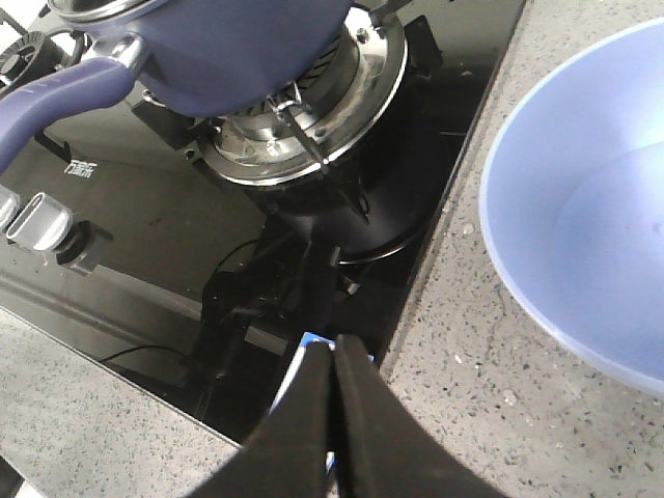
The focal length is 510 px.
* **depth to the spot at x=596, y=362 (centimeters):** 15.6
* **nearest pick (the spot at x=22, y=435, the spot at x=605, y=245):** spot at x=605, y=245
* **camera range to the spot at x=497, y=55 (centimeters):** 32.4
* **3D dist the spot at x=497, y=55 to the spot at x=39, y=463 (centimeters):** 39.5
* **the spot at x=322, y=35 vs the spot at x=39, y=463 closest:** spot at x=322, y=35
